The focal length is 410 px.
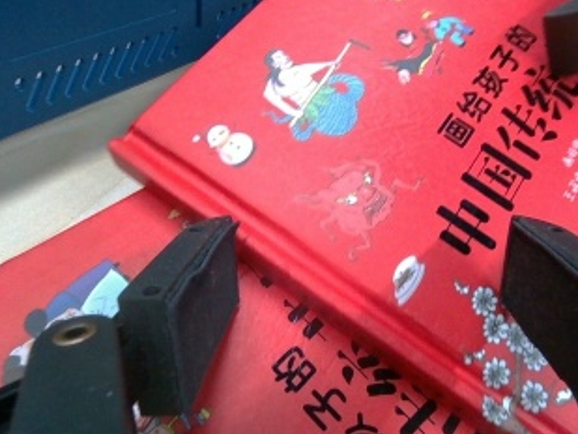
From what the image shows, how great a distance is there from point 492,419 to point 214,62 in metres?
0.112

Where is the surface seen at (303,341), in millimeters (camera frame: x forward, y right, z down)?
(102, 4, 31)

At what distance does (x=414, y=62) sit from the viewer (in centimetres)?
11.2

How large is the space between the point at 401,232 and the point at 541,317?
0.112 ft

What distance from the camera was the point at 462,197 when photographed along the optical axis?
0.098 m

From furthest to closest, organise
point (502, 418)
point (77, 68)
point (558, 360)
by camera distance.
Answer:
point (77, 68) > point (502, 418) > point (558, 360)

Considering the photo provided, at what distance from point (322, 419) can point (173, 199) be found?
62 millimetres

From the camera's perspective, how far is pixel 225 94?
10.5 cm

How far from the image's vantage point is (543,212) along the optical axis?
0.098 metres

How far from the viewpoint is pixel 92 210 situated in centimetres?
13.8

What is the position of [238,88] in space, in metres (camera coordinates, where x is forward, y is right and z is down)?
(0.106, -0.013, -0.033)

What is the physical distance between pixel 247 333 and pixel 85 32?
115mm

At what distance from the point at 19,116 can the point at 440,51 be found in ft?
0.449

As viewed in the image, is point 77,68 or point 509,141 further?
point 77,68

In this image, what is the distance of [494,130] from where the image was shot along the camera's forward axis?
10.7cm

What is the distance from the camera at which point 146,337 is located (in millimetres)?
64

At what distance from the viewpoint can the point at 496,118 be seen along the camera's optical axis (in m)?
0.108

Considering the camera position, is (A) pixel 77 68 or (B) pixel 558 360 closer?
(B) pixel 558 360

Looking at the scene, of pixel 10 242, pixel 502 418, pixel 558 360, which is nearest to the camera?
pixel 558 360

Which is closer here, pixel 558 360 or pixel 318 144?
pixel 558 360

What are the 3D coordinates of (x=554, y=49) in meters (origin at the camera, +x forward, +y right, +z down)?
(0.104, 0.073, -0.046)

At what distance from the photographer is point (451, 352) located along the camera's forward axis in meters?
0.097

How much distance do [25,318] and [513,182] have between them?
121 mm
